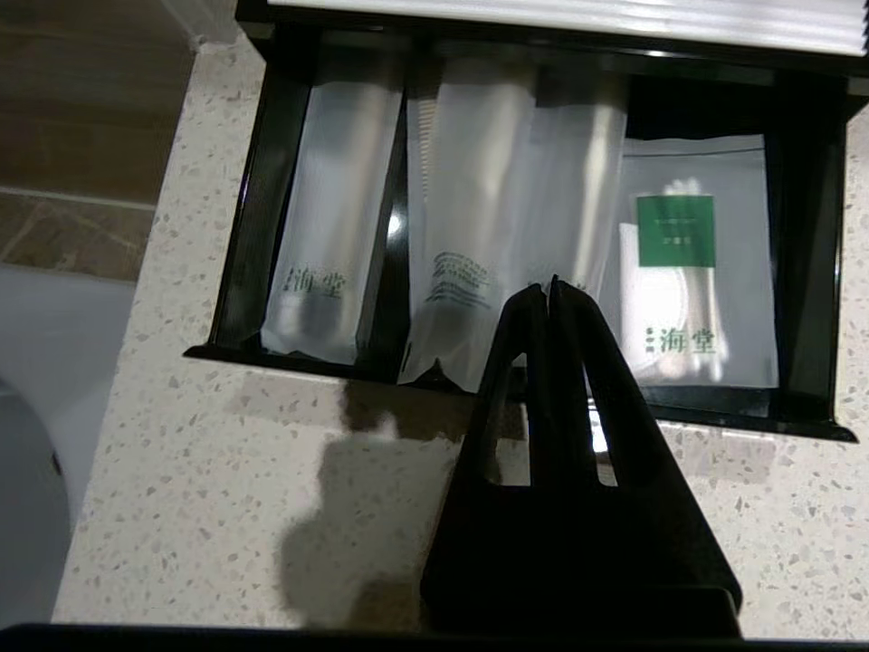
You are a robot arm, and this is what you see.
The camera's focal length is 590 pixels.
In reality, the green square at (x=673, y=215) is one inch wide.
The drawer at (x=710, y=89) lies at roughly eight inches from the camera.
